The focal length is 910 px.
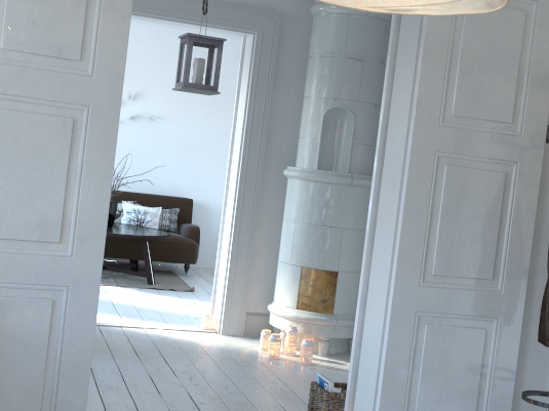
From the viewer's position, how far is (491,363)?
4182 millimetres

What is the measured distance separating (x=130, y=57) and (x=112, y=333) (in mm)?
4873

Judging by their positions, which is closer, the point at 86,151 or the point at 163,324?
the point at 86,151

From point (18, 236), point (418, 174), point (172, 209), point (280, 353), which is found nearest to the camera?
point (18, 236)

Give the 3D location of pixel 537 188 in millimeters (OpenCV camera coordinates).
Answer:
(1209, -80, 4180)

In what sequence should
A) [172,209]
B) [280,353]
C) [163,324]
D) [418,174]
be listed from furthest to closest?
1. [172,209]
2. [163,324]
3. [280,353]
4. [418,174]

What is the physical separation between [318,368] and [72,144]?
316cm

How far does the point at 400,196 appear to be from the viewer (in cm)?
409

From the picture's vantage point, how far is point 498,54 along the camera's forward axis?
4073 mm

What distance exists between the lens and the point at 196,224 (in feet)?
34.1

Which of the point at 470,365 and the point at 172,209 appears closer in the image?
the point at 470,365

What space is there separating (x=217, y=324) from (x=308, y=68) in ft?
6.88

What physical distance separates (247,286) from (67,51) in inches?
148

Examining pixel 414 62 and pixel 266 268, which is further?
pixel 266 268

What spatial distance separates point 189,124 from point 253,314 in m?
4.27

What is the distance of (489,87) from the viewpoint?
4.07 m

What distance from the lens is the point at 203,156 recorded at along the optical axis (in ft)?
35.9

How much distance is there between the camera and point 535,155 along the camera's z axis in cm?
416

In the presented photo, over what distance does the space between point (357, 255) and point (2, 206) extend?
360 centimetres

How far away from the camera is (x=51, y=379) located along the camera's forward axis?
362cm

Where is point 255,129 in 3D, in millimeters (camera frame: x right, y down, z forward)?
(-149, -581, 6943)

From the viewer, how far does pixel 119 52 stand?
3611mm

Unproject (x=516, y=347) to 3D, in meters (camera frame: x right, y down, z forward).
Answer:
(1.12, 0.66, 4.21)
